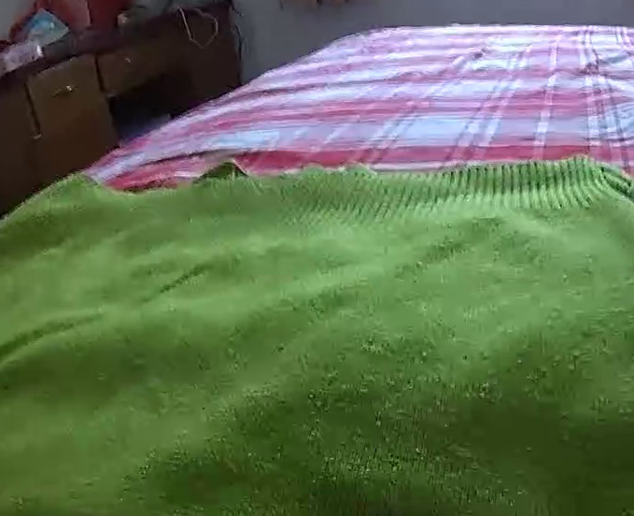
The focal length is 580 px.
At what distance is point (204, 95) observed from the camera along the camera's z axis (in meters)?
2.198

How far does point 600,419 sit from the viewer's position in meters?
0.115

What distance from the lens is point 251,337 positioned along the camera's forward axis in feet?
0.594

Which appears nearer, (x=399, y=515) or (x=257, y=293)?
(x=399, y=515)

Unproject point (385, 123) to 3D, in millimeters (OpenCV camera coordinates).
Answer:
(51, -113, 473)

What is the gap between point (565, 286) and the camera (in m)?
0.165

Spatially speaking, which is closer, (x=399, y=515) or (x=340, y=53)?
(x=399, y=515)

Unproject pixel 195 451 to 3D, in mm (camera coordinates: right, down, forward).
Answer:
(-33, 47, 140)

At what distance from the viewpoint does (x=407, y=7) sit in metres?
2.056

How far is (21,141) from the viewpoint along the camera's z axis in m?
1.517

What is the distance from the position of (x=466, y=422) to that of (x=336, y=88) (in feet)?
1.947

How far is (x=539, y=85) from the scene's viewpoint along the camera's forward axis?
541mm

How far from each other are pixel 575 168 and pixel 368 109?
11.49 inches

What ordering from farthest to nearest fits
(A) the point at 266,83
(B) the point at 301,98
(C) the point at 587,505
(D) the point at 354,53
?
1. (D) the point at 354,53
2. (A) the point at 266,83
3. (B) the point at 301,98
4. (C) the point at 587,505

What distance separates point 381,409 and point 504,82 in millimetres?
520

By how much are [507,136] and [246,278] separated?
0.823 ft

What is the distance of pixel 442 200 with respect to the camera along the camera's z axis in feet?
0.916

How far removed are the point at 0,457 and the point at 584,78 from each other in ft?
1.938

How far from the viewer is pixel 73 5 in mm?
1926

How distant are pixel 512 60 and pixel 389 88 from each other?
208 mm

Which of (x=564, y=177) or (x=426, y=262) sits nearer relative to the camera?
(x=426, y=262)

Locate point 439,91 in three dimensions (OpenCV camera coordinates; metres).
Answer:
(0.114, -0.175, 0.569)

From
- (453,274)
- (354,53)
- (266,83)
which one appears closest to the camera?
(453,274)
